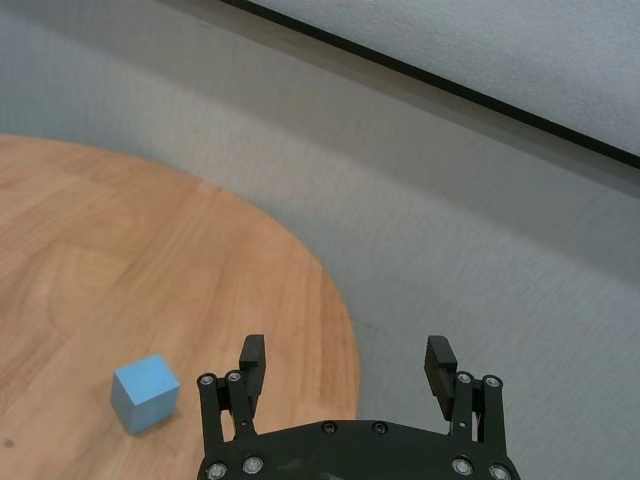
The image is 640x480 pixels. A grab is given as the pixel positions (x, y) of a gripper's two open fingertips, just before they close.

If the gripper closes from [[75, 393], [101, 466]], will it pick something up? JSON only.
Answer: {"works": false, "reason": "misses"}

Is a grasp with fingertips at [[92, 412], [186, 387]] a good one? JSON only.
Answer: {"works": true}

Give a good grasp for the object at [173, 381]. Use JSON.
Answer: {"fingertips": [[91, 428], [189, 382]]}

